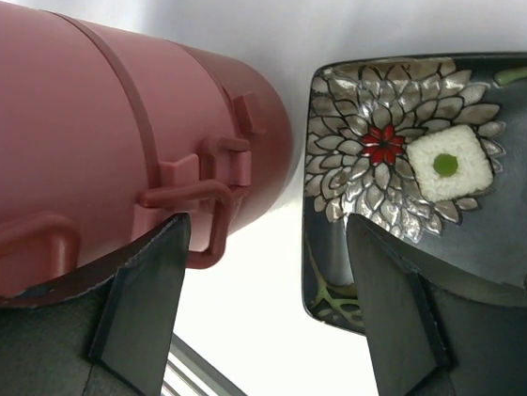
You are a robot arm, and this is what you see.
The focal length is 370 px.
(1) Give the lateral move that would center the gripper on the small white square.
[A] left: 0.111 m [B] right: 0.111 m
Solution: B
(2) Give the lateral move that would center the gripper on the black square flower-patterned plate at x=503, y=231.
[A] left: 0.148 m [B] right: 0.148 m
Solution: B
(3) Work out how far the black square flower-patterned plate is from the camera's viewpoint.
[A] 0.068 m [B] 0.037 m [C] 0.230 m [D] 0.125 m
Solution: C
(4) How far forward is the small white square, measured from the fingertips along where the gripper points?
[A] 0.049 m [B] 0.034 m [C] 0.072 m
Solution: C
